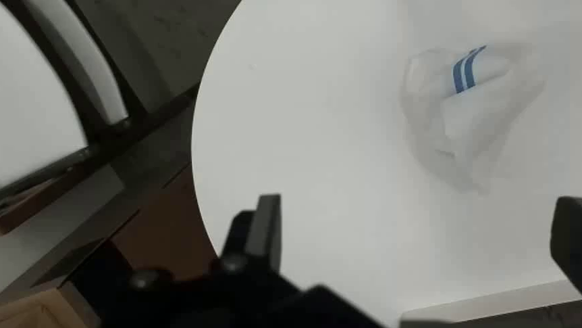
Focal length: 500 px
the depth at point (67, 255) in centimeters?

roughly 130.8 cm

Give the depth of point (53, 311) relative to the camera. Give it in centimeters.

roughly 113.1 cm

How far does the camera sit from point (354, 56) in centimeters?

roughly 68.4 cm

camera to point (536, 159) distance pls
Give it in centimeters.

roughly 66.5 cm

